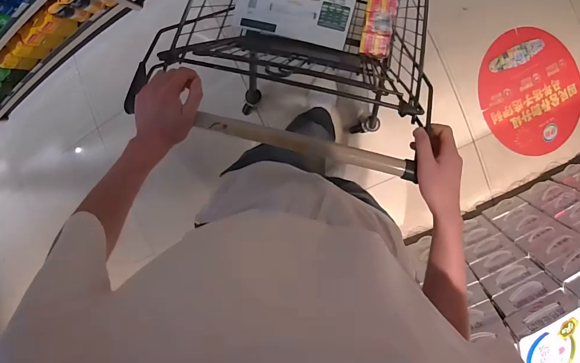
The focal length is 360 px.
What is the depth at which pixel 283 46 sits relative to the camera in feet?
2.499

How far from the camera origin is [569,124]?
1.257m

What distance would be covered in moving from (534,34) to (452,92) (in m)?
0.490

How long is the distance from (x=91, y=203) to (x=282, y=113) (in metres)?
1.003

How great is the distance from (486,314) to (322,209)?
2.036 feet

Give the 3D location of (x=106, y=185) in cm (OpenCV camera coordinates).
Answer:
(-26.7, 0.8, 48.1)

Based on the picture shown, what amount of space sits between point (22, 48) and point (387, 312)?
5.734 ft

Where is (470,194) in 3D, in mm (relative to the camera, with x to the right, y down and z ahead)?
(786, 62, 1455)

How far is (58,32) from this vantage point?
1.263m

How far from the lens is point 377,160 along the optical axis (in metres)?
0.542

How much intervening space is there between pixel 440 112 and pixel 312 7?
33.91 inches

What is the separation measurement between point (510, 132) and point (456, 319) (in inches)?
46.13

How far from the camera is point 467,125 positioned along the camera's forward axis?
53.49 inches

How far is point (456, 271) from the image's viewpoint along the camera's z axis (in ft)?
1.538

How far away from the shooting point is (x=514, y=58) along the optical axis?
1.245 metres

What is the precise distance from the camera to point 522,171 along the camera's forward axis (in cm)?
134.4

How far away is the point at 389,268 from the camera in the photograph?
353mm

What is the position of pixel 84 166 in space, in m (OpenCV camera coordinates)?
(-1.015, -0.064, 1.581)
